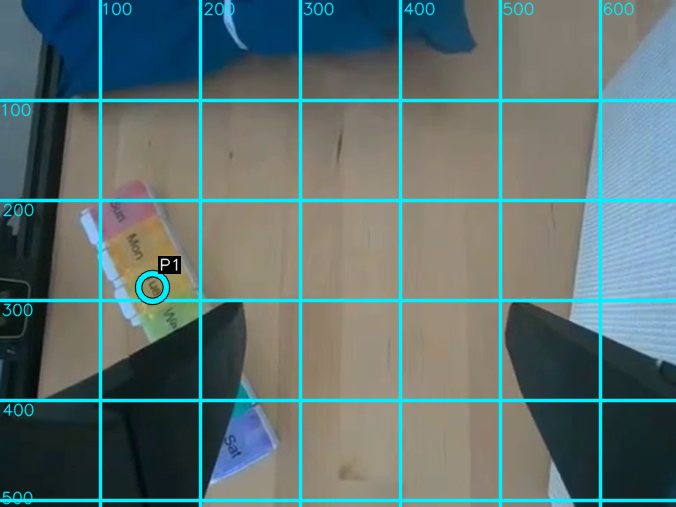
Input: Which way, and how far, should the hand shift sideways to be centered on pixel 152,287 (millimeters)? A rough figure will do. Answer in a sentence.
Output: The side offset from the fingertips to pixel 152,287 works out to 143 mm to the left.
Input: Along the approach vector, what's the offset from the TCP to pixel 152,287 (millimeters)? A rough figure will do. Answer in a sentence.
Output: Projected onto the approach axis, the distance from the fingertips to pixel 152,287 comes to 205 mm.
